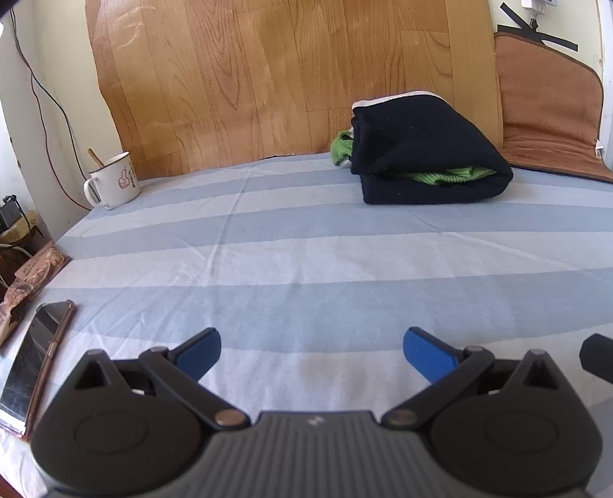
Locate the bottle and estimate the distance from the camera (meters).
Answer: Not in view.
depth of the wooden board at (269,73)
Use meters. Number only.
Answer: 0.433
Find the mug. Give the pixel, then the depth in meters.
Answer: (113,180), 0.429 m
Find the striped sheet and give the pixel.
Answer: (309,268)
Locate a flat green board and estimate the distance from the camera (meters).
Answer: No flat green board in this image.
